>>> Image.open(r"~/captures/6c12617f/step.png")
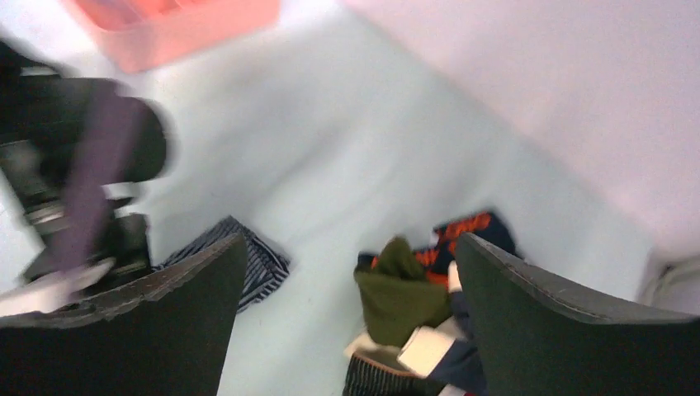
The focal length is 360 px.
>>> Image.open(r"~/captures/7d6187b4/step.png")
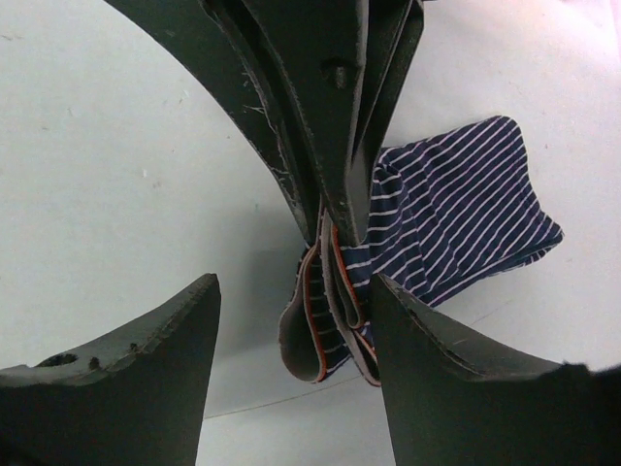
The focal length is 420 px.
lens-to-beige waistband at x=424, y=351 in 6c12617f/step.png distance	36.7 centimeters
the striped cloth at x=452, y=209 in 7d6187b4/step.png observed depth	25.0 centimeters
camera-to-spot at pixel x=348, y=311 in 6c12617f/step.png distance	42.6 centimeters
